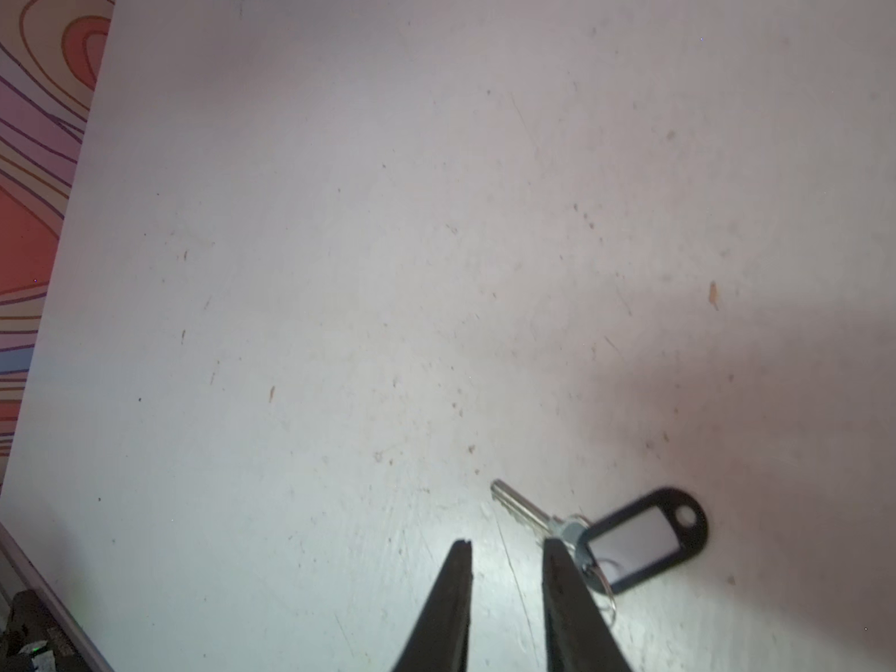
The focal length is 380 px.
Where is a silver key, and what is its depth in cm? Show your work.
Position in the image: (525, 515)
Edge pixels: (494, 499), (579, 536)
Apparent size = √((579 - 494)² + (536 - 499)²) = 93 px
True size ≈ 3.8 cm
Depth = focal length · true size / apparent size = 380 · 3.8 / 93 = 15.5 cm
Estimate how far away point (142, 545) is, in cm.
28.4
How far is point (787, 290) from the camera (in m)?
0.128
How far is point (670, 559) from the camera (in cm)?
13.3
